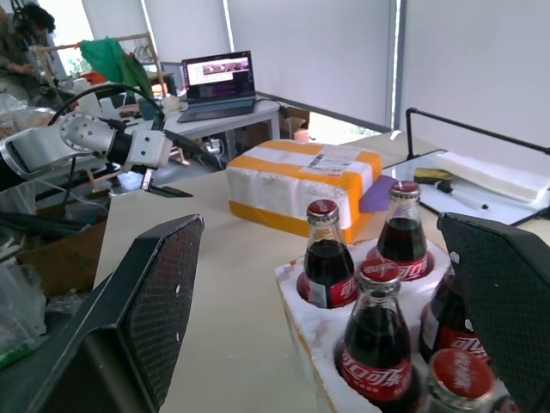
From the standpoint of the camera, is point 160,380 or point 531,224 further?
point 531,224

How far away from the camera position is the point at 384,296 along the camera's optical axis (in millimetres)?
205

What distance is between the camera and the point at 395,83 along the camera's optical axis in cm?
109.2

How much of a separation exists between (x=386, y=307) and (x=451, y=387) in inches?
2.38

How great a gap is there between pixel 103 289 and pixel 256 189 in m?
0.499

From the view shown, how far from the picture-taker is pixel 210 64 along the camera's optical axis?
1570 millimetres

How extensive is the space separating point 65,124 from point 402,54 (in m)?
0.961

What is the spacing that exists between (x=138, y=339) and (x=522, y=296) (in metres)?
0.075

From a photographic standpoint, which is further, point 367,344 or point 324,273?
point 324,273

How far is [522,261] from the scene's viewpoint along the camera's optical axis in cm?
6.9

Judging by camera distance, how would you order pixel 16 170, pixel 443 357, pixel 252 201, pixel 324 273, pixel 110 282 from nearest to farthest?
pixel 110 282 → pixel 443 357 → pixel 324 273 → pixel 16 170 → pixel 252 201

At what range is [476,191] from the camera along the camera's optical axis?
22.67 inches

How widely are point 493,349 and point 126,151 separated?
0.461 metres

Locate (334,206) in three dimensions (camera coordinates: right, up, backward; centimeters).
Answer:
(5.2, -0.2, -28.1)

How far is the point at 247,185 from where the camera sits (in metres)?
0.569

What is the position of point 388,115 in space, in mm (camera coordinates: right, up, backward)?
(402, 301, -1165)

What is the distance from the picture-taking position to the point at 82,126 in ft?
1.435

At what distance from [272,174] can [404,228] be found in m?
0.274

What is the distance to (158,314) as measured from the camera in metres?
0.069

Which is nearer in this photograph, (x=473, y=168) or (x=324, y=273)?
(x=324, y=273)

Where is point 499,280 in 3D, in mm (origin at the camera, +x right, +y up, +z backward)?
(51, -17, -76)

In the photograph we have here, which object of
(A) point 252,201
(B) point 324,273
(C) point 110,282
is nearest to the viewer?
(C) point 110,282

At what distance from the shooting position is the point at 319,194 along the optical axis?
0.495 m
